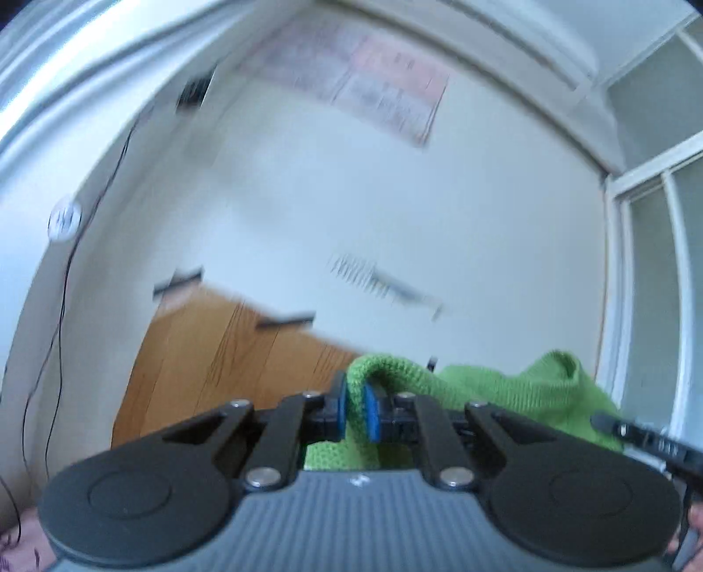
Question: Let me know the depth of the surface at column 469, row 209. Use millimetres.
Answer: Approx. 801 mm

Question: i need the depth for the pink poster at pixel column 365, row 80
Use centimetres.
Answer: Approx. 85.2 cm

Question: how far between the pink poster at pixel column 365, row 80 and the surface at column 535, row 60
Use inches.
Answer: Approx. 30.3 in

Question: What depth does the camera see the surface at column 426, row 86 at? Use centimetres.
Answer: Approx. 90.9 cm

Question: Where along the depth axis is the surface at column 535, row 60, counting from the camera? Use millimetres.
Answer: Approx. 931 mm

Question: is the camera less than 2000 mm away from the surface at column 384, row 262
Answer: Yes

